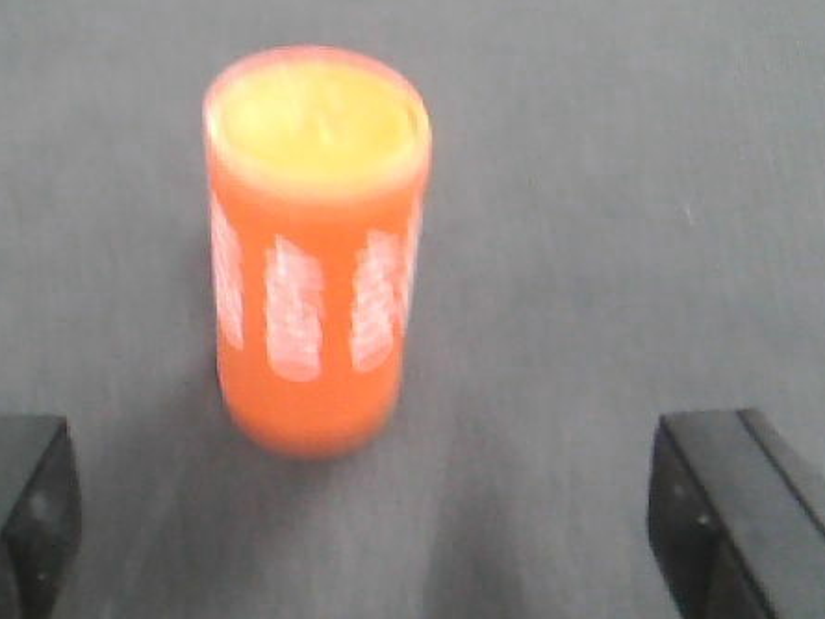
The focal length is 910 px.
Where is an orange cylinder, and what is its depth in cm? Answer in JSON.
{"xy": [317, 132], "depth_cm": 15.7}
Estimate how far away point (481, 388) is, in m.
0.22
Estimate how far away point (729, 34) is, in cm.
36.3
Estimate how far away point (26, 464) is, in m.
0.10
